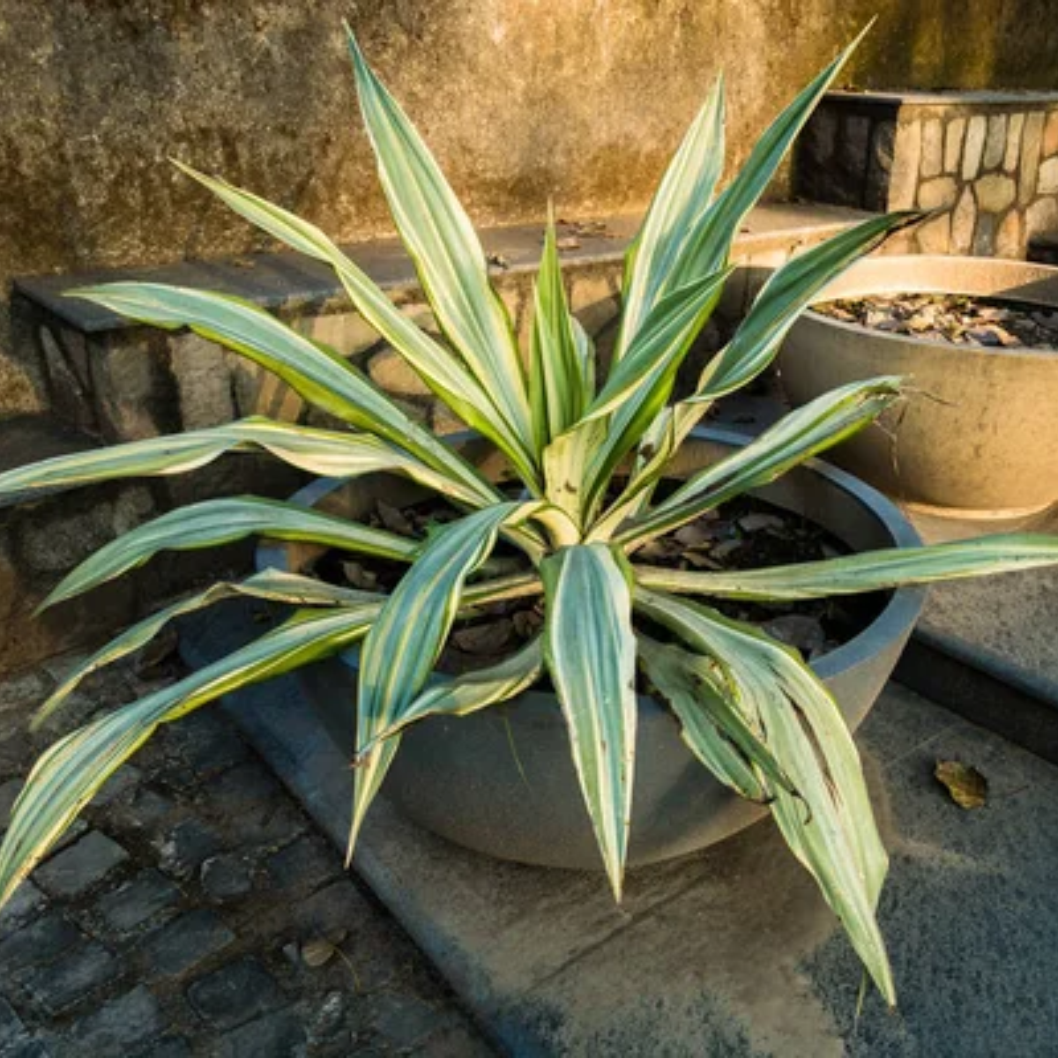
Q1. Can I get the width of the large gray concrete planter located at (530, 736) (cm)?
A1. 57.5 cm

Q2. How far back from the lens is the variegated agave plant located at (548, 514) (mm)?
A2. 1287 mm

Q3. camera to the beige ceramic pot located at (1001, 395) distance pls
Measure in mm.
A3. 1755 mm

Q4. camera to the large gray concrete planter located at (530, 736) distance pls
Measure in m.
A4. 1.193 m

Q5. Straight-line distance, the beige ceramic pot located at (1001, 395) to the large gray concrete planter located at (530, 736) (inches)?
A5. 35.3 in

